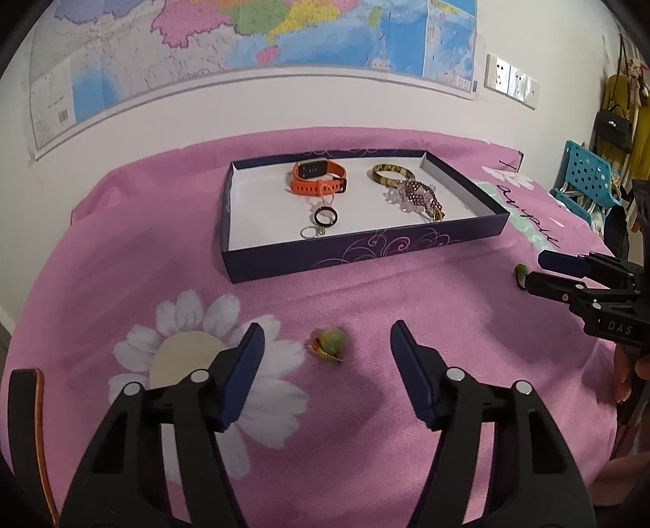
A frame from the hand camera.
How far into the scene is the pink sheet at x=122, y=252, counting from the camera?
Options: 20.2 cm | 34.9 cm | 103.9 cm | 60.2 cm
20.2 cm
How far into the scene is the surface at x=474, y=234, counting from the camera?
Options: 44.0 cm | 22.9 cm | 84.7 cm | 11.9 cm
22.9 cm
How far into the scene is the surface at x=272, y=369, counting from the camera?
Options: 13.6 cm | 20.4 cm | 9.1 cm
13.6 cm
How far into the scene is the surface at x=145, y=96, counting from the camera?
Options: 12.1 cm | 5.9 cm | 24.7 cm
24.7 cm
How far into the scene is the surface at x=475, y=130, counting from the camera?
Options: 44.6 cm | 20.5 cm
44.6 cm
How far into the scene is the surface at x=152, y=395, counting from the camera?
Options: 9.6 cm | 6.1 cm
6.1 cm
